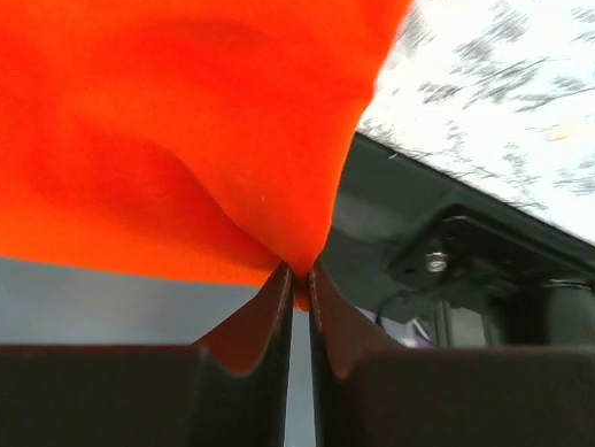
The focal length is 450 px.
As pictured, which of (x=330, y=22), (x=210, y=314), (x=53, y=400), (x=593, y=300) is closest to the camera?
(x=53, y=400)

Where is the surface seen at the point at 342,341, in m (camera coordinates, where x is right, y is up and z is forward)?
(0.008, -0.021, 0.082)

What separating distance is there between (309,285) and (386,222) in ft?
0.491

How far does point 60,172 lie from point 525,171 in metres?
0.213

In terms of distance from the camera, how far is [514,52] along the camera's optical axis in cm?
18.0

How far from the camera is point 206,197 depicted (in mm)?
179

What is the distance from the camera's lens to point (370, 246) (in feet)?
0.912

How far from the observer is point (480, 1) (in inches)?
6.62

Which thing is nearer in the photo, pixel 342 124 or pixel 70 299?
pixel 342 124

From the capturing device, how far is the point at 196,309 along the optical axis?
352mm

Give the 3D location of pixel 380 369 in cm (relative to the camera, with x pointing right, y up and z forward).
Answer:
(0.6, -1.1, 3.3)

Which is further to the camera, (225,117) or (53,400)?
(225,117)

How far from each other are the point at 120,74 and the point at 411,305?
0.238 meters

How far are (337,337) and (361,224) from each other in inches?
7.24

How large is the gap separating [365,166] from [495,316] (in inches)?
5.57

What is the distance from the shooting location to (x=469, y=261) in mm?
274

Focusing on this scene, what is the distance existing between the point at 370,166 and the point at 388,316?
0.467 feet

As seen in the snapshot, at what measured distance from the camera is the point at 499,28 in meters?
0.174

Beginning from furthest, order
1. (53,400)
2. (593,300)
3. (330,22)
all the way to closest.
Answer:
(593,300), (330,22), (53,400)

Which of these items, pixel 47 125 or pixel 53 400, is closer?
pixel 53 400

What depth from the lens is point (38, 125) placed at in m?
0.172

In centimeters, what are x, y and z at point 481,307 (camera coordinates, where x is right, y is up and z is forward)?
(12.5, -5.7, 30.4)

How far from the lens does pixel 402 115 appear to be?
0.209 metres
